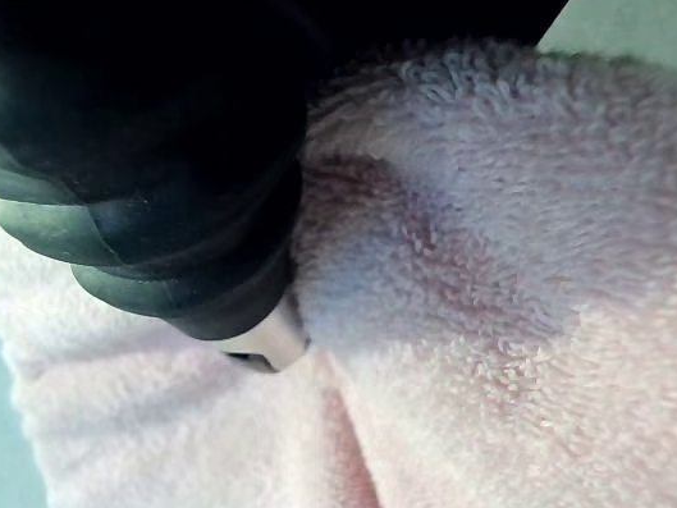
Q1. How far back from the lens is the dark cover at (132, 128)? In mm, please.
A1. 48mm.

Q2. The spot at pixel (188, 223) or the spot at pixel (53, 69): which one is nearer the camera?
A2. The spot at pixel (53, 69).

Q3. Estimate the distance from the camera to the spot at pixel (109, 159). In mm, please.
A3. 53mm.

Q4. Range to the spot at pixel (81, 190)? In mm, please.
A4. 59mm.

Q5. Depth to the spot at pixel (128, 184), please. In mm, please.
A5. 60mm.

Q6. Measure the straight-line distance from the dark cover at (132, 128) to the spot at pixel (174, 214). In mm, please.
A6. 17mm.

